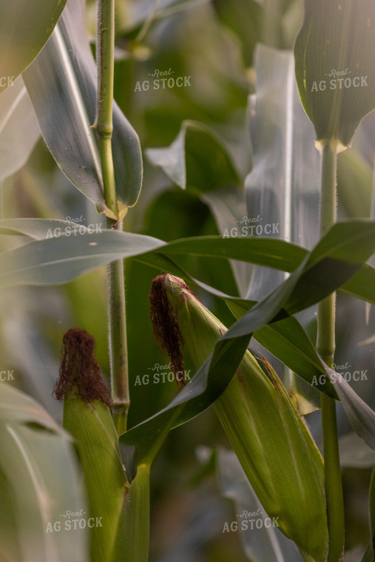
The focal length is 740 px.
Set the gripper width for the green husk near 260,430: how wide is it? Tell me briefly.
Best guess: 2.1 inches.

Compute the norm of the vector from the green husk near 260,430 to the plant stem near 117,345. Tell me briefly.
About 5.4 inches apart.

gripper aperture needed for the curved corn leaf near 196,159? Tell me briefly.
Probably around 3.2 inches.

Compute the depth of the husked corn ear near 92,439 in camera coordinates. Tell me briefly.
Roughly 22.5 inches from the viewpoint.

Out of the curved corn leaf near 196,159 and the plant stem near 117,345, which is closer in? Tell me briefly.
The plant stem is nearer.

